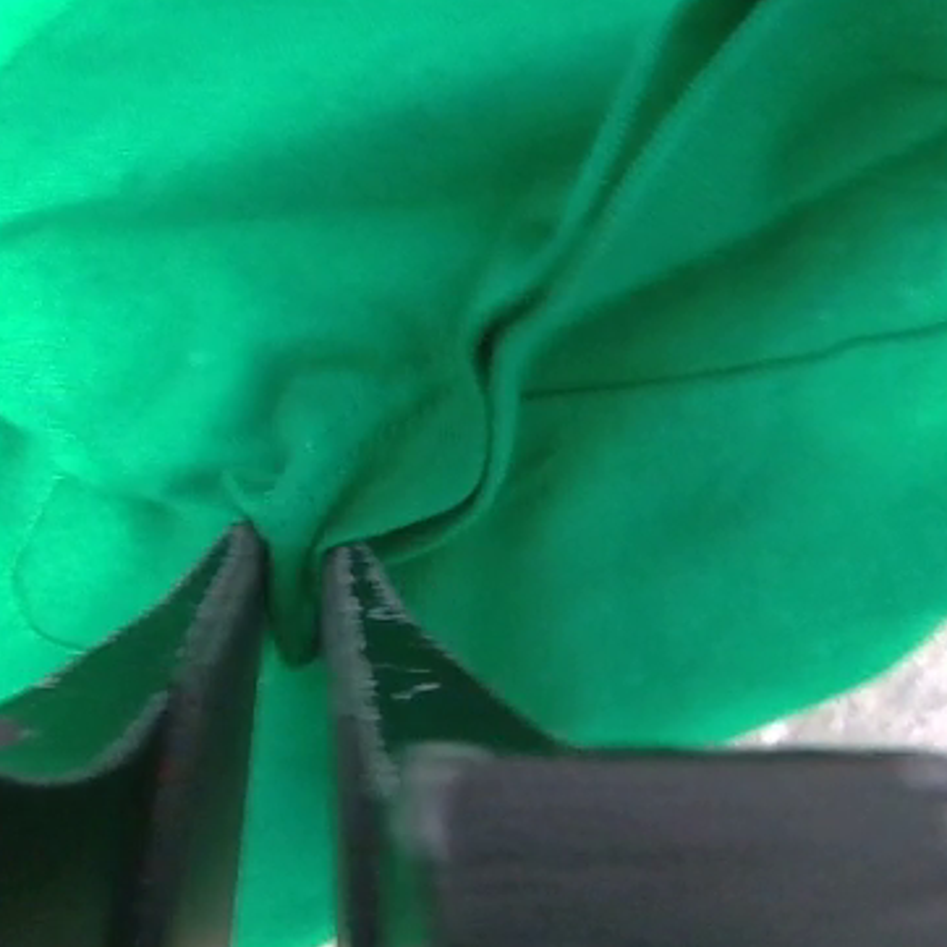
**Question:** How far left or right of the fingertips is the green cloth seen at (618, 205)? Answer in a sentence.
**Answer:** The arm's lateral step to align the jaws with the green cloth seen at (618, 205) is 44 mm right.

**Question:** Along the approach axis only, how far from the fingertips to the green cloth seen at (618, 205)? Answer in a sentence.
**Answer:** To be level with the green cloth seen at (618, 205), the gripper must still advance 31 mm.

